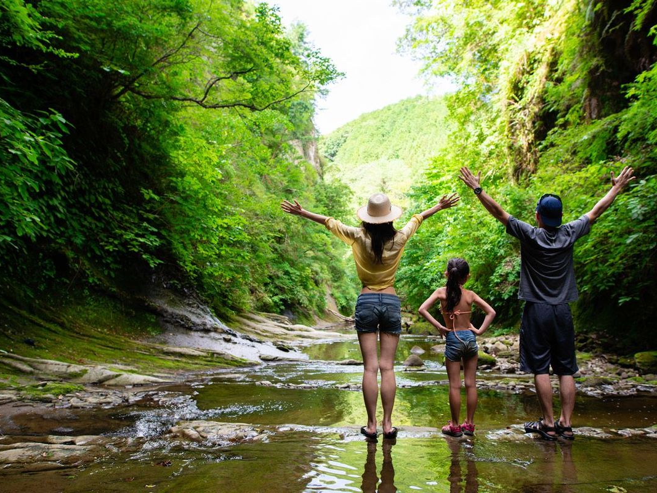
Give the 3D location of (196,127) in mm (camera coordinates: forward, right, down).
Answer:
(14130, -4566, -4095)

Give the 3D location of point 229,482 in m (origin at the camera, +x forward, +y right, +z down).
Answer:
(2.61, -0.63, 1.51)

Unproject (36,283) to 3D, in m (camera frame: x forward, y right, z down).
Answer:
(8.25, -5.83, 0.73)

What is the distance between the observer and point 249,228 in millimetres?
17967

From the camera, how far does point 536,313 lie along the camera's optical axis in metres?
3.88

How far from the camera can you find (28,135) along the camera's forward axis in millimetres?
5138

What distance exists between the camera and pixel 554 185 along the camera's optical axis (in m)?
11.1

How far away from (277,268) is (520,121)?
16.6 meters

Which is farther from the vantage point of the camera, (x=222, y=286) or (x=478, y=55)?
(x=478, y=55)

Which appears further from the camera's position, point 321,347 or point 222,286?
point 321,347

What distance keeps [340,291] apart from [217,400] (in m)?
40.2

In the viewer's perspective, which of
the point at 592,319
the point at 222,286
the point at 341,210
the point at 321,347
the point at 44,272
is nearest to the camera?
the point at 44,272

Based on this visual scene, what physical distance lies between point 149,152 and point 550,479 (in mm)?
11691

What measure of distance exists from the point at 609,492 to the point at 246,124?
1283 centimetres

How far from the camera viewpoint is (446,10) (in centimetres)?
1968

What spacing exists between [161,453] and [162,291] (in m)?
8.78

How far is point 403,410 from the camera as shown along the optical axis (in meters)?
5.78

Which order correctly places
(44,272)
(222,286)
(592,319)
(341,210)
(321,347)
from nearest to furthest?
(44,272), (592,319), (222,286), (321,347), (341,210)

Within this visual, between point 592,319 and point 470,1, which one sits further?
point 470,1

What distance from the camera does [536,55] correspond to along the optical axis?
50.0 ft

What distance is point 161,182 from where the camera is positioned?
1153cm

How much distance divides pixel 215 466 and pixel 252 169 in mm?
14169

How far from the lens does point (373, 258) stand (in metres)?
3.87
